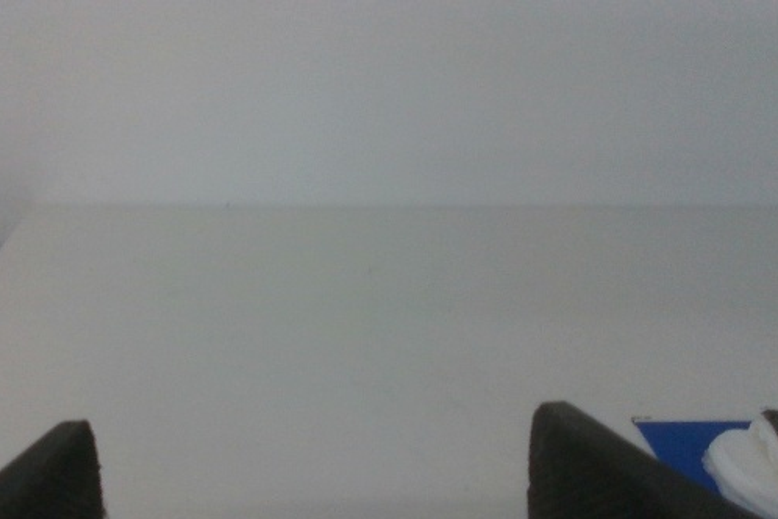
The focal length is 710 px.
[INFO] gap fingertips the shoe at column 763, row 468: 31.7 centimeters
